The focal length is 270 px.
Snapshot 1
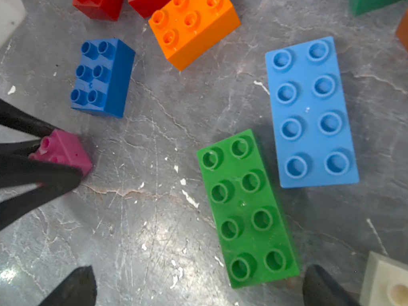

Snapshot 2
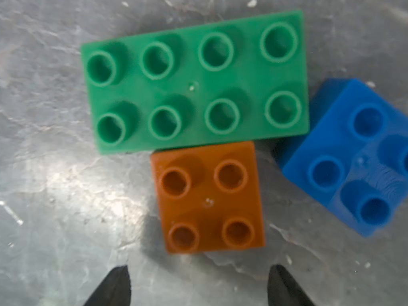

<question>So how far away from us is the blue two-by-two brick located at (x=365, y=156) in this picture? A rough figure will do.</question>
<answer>The camera is separated from the blue two-by-two brick located at (x=365, y=156) by 7 centimetres.</answer>
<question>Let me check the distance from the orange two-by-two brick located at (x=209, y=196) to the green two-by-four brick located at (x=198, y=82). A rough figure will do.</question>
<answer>The orange two-by-two brick located at (x=209, y=196) and the green two-by-four brick located at (x=198, y=82) sit about 3 centimetres from each other.</answer>
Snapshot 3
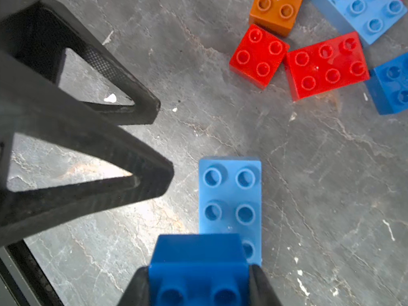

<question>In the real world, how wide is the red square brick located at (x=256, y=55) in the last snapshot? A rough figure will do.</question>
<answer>The breadth of the red square brick located at (x=256, y=55) in the last snapshot is about 3 centimetres.</answer>
